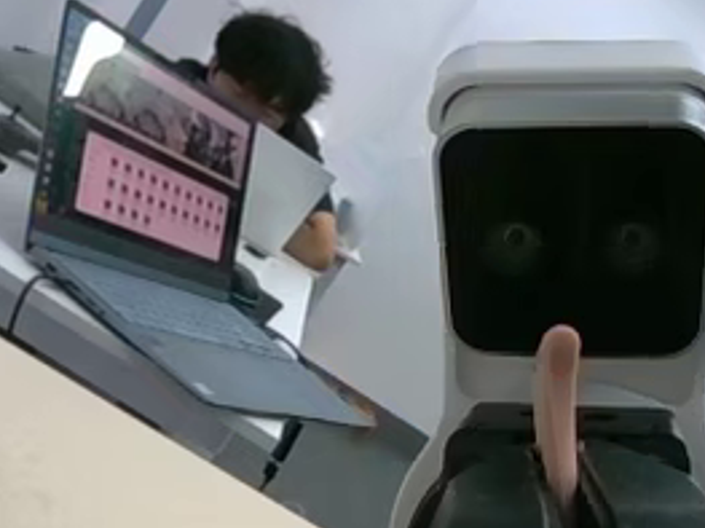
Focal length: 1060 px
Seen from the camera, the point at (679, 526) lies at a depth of 7.2 cm.
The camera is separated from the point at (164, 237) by 105.8 cm.
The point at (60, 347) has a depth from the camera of 90.0 cm.
